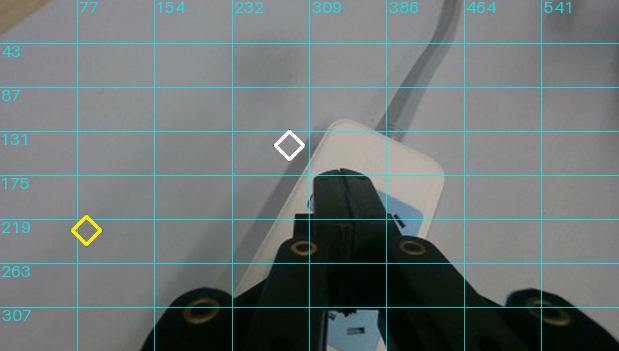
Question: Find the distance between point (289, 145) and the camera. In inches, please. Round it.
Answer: About 8 inches

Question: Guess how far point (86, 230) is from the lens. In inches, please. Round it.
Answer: About 7 inches

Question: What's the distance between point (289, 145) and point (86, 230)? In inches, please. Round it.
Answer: About 5 inches

